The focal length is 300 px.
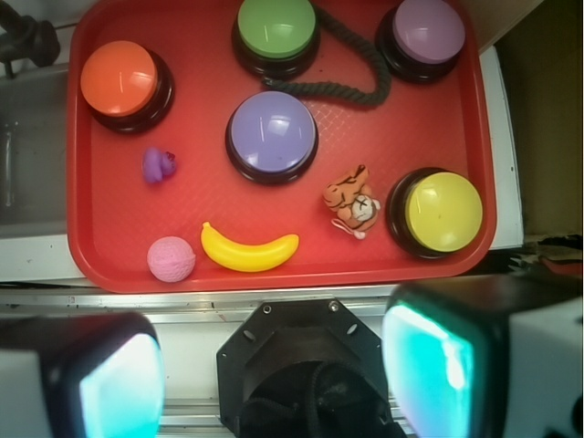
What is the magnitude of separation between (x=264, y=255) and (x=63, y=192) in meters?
0.212

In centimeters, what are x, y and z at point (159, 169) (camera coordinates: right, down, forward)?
(-10.6, -4.8, 26.7)

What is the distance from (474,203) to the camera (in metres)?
0.267

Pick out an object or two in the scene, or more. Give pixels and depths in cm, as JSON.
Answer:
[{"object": "orange button", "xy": [125, 82], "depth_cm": 25.9}, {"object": "toy", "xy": [157, 167], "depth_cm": 26.6}]

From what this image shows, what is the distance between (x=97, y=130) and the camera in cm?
28.8

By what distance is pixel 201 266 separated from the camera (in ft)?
0.919

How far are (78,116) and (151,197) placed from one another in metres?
0.106

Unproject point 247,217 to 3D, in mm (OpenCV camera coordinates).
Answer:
(-28, -6, 286)

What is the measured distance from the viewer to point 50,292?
286 mm

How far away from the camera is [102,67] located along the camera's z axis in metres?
0.259

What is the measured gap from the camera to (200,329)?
0.280m

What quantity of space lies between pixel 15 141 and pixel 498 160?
1.675 feet

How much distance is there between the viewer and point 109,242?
11.11 inches

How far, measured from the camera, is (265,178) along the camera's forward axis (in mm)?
274

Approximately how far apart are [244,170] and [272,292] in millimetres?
116
